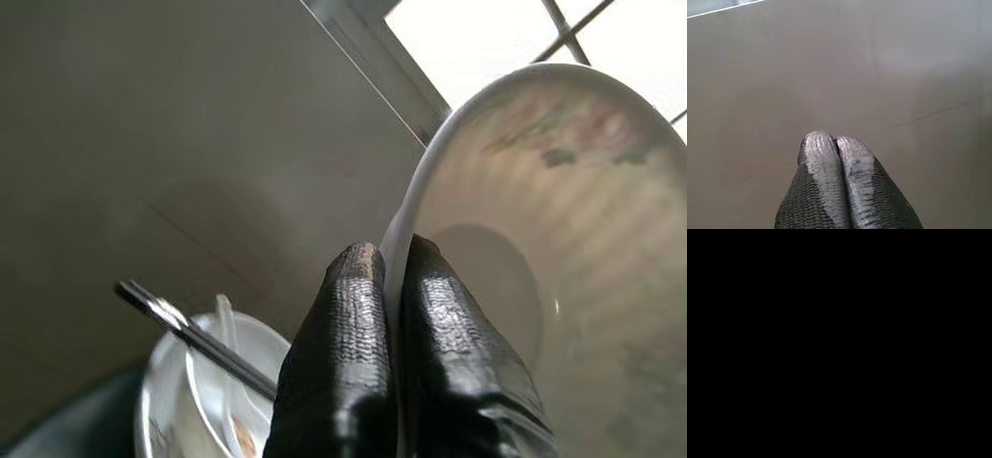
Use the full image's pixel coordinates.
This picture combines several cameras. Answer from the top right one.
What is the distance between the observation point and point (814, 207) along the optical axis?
60mm

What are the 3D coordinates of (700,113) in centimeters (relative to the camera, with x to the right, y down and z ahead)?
(-17.5, -0.1, 34.5)

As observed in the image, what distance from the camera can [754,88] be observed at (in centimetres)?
36.1

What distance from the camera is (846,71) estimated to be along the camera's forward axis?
15.78 inches

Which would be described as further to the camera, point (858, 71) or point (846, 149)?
point (858, 71)

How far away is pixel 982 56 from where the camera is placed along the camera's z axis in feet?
1.568

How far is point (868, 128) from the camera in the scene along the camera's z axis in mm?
440

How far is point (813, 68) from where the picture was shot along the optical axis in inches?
15.04

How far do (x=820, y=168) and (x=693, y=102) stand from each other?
323 mm

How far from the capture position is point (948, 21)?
43.7 centimetres

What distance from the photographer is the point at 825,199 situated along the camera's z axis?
62mm

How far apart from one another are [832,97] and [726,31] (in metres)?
0.163

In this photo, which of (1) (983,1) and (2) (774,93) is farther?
(1) (983,1)

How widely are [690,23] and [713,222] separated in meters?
0.271

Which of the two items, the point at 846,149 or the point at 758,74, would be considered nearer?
the point at 846,149

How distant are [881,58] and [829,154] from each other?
35.6 centimetres

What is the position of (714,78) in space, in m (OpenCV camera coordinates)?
(-0.154, -0.044, 0.341)
